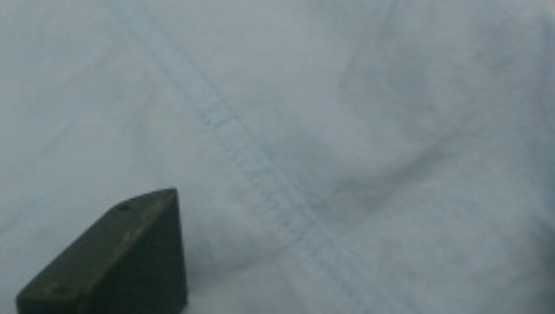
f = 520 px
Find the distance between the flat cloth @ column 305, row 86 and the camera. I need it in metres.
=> 0.126 metres
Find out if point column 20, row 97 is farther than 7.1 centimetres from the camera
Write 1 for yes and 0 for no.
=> 1
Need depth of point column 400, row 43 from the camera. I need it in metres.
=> 0.132 metres
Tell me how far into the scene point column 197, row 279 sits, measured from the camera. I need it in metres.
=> 0.105 metres
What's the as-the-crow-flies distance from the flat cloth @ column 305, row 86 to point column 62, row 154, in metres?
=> 0.056 metres
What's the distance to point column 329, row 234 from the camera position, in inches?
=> 3.8 inches
